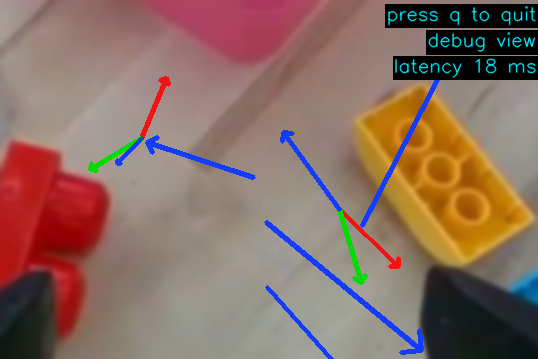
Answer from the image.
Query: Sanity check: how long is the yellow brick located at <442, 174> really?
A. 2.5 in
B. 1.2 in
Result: A
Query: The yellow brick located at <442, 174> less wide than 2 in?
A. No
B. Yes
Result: B
